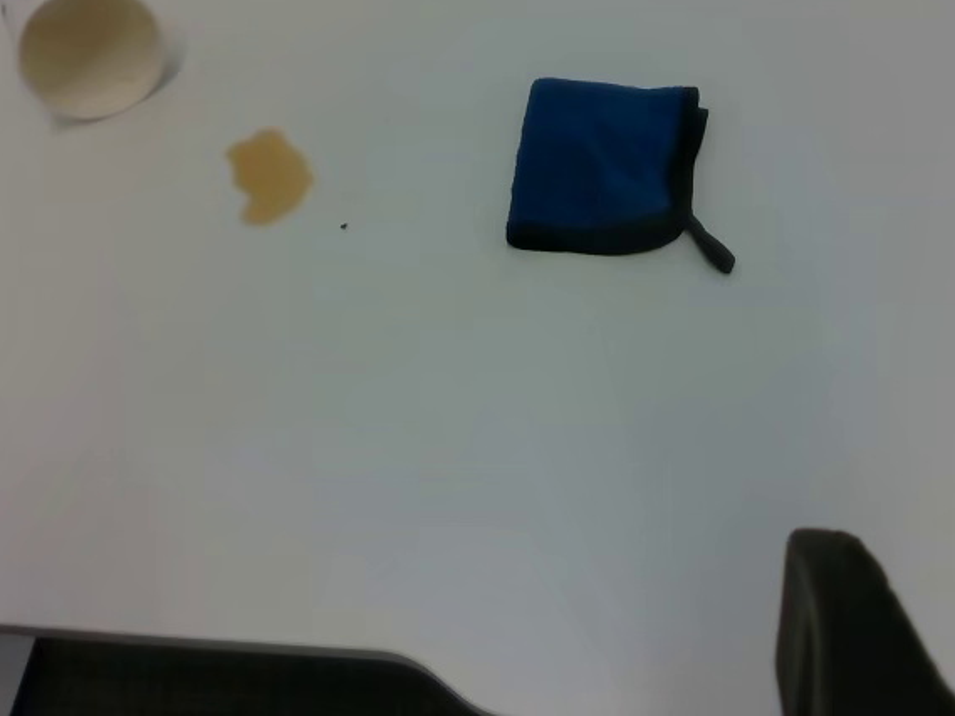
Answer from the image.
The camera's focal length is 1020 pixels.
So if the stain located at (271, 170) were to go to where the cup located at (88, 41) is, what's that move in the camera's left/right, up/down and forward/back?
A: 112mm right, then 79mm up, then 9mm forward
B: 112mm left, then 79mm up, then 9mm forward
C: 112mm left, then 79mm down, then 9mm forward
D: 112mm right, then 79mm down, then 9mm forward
B
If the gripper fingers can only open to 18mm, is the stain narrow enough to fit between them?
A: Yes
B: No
B
